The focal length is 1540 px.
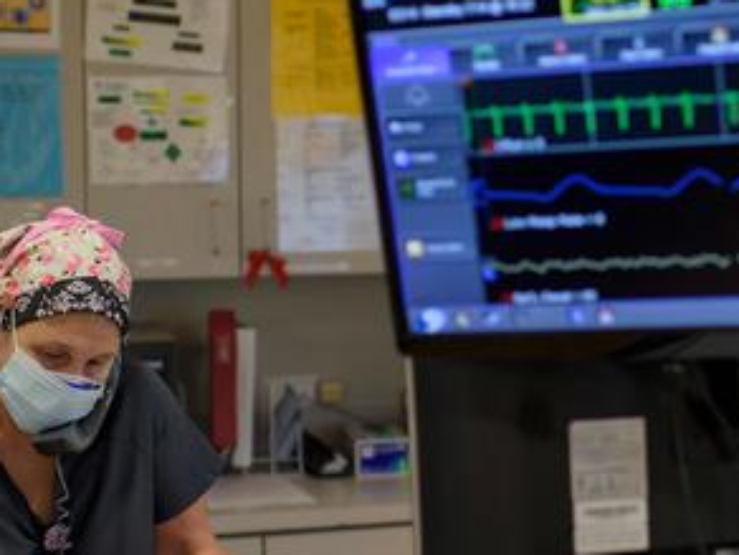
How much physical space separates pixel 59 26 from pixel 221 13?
404 millimetres

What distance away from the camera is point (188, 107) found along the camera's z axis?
4030 millimetres

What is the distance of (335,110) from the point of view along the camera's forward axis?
13.5 feet

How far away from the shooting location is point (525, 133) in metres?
1.23

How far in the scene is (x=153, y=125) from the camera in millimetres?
4003

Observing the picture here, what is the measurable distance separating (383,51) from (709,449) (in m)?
0.44

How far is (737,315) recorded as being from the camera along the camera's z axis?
1.20m

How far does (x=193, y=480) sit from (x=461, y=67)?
1331 millimetres

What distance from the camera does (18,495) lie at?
2238 mm

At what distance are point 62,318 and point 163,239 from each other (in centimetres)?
179

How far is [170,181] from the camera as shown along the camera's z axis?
402cm

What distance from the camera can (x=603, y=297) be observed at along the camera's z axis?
4.05 feet

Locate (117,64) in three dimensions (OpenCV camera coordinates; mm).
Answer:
(-637, -542, 3996)

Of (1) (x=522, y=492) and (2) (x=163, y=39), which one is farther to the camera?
(2) (x=163, y=39)

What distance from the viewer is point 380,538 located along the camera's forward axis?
149 inches

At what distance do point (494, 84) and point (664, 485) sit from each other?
0.38 meters

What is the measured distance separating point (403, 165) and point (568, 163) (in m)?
0.14

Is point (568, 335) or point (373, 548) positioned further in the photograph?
point (373, 548)

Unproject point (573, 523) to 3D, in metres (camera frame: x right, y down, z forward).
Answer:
(0.17, 0.21, 1.32)

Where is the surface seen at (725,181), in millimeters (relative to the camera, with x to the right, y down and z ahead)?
(280, -76, 1195)

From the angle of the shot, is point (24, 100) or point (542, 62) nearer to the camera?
point (542, 62)
